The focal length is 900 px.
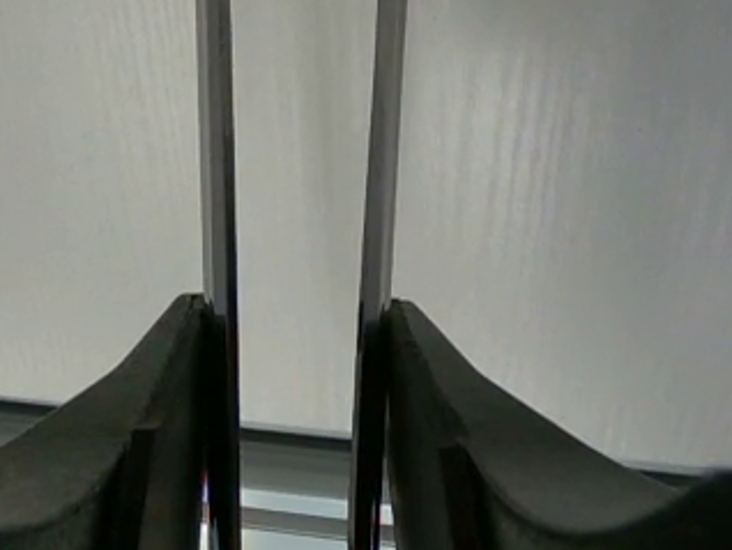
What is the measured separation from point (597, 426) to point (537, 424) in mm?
186

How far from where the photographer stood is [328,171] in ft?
0.777

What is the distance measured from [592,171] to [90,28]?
0.132 metres

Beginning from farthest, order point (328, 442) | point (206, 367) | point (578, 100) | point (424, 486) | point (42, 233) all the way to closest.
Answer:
point (328, 442)
point (42, 233)
point (578, 100)
point (206, 367)
point (424, 486)

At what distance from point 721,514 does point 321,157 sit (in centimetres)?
20.4

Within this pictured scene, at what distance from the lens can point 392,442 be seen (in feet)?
0.402

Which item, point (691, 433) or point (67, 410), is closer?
point (67, 410)

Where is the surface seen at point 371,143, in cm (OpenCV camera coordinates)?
(0.1, -3.4, 22.9)

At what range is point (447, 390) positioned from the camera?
10.2 cm

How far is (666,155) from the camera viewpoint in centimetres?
22.2

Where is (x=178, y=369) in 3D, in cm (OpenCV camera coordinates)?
(-2.3, 1.1, 10.8)

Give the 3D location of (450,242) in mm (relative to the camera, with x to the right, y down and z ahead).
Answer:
(22, -9, 244)

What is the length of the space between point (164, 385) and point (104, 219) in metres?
0.164

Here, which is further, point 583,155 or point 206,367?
point 583,155

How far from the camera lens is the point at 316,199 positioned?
24.2 cm

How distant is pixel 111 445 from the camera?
0.086 meters

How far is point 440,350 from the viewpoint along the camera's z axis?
118mm

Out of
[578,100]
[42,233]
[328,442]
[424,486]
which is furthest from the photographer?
[328,442]

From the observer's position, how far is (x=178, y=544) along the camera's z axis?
98 millimetres

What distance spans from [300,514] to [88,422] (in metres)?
0.226

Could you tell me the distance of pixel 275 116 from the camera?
23.0 cm

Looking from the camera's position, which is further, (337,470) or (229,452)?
(337,470)

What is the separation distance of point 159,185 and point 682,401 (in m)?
0.158
